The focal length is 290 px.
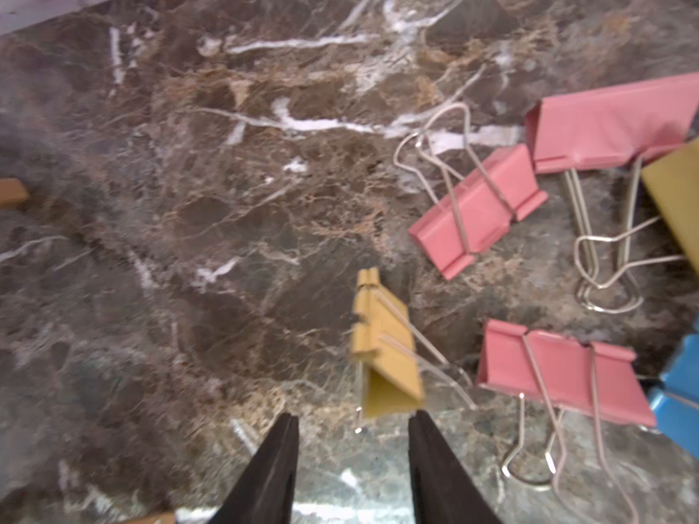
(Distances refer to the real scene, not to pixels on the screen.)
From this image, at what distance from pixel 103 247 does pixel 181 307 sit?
69 millimetres

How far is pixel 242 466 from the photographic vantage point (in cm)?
14.9

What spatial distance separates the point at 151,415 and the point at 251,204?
125 millimetres

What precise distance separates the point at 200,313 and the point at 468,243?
5.56 inches

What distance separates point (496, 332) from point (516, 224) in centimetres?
4.5

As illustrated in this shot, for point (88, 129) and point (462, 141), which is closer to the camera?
point (462, 141)

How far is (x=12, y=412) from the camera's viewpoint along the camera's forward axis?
0.19 meters

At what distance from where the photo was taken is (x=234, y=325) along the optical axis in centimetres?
15.6

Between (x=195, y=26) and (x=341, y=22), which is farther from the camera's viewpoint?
(x=195, y=26)

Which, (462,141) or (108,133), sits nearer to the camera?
(462,141)

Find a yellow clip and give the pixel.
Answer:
[386, 353]

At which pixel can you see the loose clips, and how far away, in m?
(568, 377), 0.106 m

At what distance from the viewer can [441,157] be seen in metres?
0.14

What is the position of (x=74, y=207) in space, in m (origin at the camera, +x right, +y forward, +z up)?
(-0.179, 0.190, 0.033)

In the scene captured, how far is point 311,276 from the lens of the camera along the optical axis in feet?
0.48

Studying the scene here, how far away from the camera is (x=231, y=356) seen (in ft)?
0.51

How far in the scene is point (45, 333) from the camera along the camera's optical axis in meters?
0.19

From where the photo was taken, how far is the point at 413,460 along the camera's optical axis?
0.302 ft

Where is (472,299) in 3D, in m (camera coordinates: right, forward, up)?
(0.054, 0.130, -0.016)
